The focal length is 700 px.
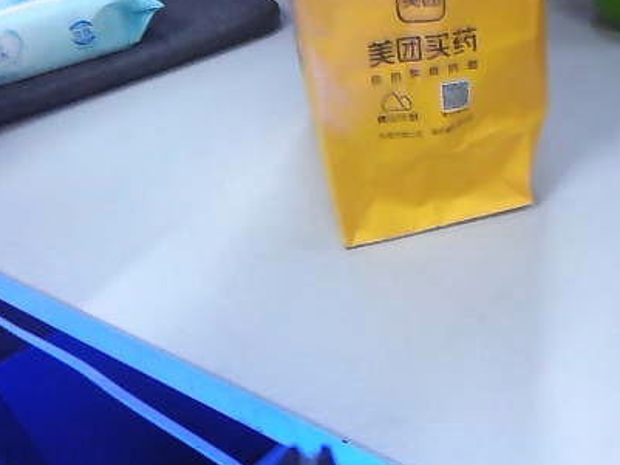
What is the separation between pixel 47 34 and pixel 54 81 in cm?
3.3

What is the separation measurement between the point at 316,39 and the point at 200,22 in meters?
0.301

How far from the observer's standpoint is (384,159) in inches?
12.26

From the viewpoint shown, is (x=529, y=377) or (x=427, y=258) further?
(x=427, y=258)

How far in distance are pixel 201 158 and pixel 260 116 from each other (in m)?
0.053

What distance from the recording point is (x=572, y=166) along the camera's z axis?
14.03 inches

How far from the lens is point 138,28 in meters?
0.524

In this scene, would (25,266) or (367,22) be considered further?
(25,266)

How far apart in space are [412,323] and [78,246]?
0.189m

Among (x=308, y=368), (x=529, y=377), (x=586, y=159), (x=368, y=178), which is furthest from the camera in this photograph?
(x=586, y=159)

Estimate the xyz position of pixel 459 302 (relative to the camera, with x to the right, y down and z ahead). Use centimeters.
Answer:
(6.4, 3.0, 29.8)

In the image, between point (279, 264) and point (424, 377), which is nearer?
point (424, 377)

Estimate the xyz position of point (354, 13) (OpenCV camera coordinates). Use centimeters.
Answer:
(1.7, -8.5, 26.8)

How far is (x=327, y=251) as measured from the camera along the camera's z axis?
341 millimetres

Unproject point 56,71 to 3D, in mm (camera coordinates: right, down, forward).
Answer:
(-181, -116, 518)

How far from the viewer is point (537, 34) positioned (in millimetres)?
282

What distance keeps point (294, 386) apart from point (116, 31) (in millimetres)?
340

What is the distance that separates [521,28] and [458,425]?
159 millimetres

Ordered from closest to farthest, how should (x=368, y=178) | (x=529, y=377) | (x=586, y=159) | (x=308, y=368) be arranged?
(x=529, y=377) < (x=308, y=368) < (x=368, y=178) < (x=586, y=159)

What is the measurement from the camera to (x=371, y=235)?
0.337 m

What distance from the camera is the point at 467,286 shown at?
304mm

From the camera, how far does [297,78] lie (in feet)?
1.625

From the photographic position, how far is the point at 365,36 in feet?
0.898
